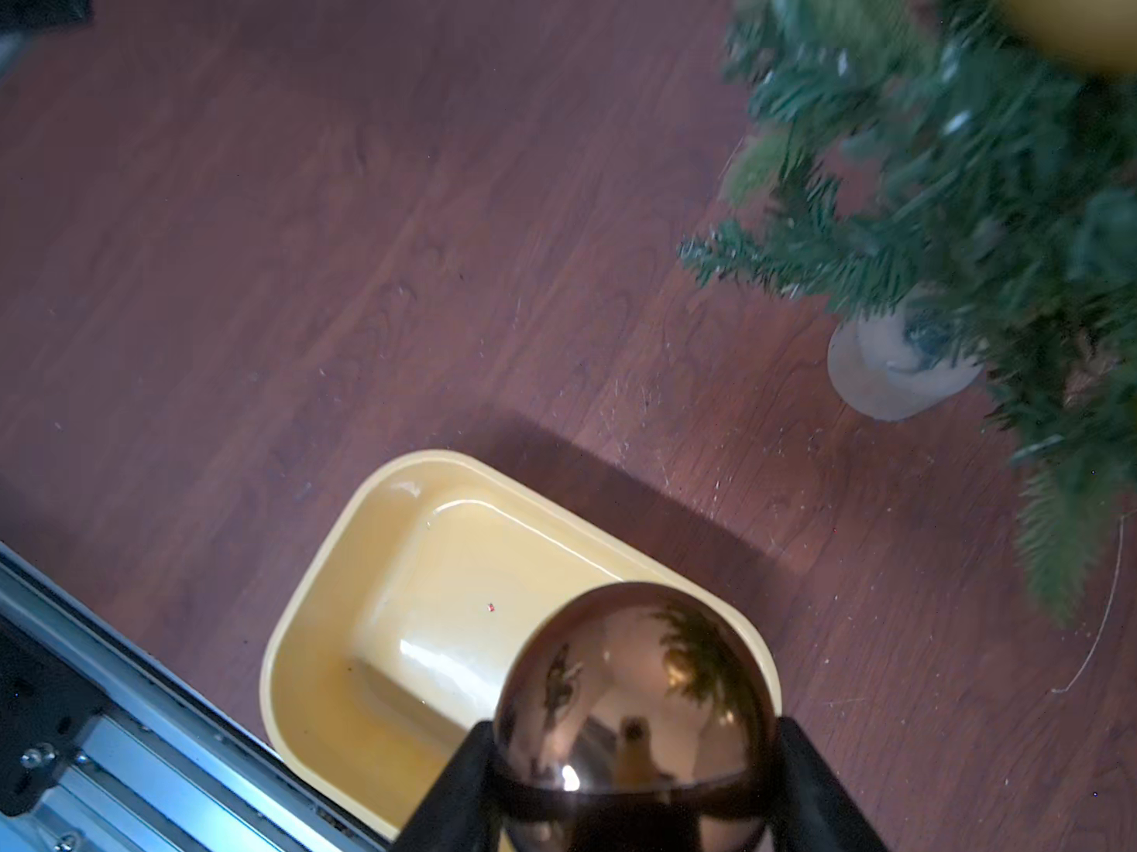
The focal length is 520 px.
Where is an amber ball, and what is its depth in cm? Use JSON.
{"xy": [635, 725], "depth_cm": 7.3}
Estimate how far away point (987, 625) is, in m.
0.32
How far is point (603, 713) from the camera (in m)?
0.07
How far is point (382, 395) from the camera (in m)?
0.35
